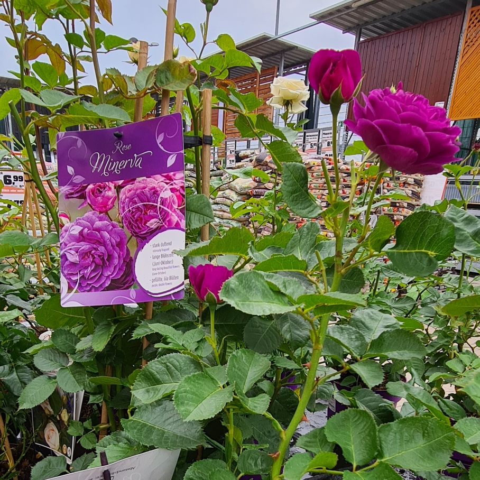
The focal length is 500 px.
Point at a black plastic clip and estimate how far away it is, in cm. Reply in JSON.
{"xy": [196, 140], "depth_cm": 46.6}
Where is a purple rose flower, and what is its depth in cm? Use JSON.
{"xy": [406, 130], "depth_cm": 30.9}
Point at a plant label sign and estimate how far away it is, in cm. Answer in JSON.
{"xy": [121, 213], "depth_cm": 43.6}
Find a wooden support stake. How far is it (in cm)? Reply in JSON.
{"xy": [205, 153], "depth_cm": 48.0}
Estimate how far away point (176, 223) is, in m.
0.43
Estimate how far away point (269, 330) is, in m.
0.37
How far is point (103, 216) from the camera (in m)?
0.44
